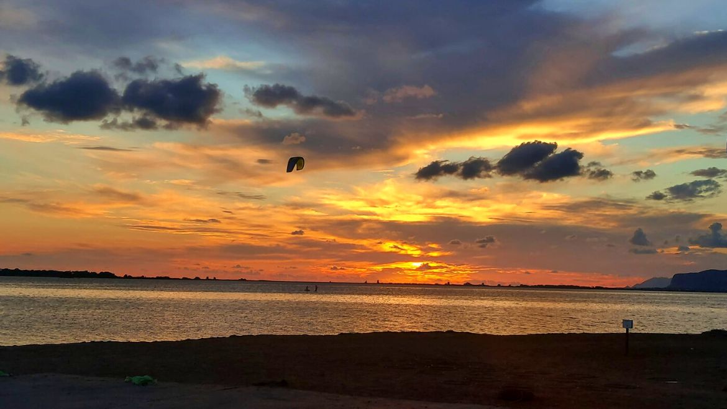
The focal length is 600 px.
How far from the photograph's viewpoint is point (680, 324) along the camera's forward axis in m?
79.4

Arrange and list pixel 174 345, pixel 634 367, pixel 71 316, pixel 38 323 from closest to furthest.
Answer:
pixel 634 367, pixel 174 345, pixel 38 323, pixel 71 316

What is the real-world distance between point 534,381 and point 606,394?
8.73 ft

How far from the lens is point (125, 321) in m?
60.3

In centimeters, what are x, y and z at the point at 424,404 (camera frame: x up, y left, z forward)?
(-462, -141, 1392)

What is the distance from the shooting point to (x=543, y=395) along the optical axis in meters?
17.0

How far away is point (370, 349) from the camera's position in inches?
1098

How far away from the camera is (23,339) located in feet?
137

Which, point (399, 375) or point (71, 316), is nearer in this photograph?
point (399, 375)

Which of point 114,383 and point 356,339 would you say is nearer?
point 114,383

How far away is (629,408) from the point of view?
15.2 m

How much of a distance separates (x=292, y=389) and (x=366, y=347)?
13436 millimetres

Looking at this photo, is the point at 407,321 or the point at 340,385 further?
the point at 407,321

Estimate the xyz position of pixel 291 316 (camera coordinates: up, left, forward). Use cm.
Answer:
(-1360, 870, 7331)

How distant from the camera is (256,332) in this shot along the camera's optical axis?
5069 centimetres

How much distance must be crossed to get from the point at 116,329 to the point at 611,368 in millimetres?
42186

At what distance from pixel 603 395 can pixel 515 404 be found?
3580 millimetres

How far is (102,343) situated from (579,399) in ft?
72.6

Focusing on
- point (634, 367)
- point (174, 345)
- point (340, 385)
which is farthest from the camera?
point (174, 345)

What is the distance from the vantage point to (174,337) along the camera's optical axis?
44312 millimetres

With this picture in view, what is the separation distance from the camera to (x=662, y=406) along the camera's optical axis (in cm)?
1545

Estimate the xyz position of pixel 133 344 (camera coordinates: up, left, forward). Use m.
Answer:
(-6.57, 10.77, 28.34)

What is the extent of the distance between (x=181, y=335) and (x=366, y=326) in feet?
65.7
